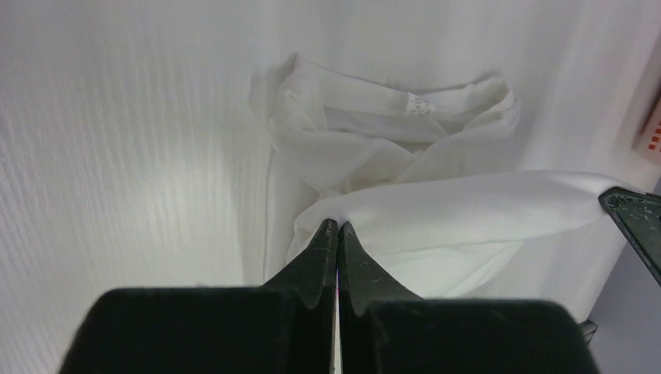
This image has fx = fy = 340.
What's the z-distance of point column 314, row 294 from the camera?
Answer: approx. 7.2 centimeters
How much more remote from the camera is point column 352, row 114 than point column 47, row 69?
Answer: approx. 8.3 centimeters
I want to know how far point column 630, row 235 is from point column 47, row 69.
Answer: approx. 36.8 centimeters
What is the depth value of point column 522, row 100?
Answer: approx. 31.8 centimeters
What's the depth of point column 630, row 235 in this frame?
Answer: approx. 23.9 centimeters
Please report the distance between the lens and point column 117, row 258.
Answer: approx. 20.3 centimeters
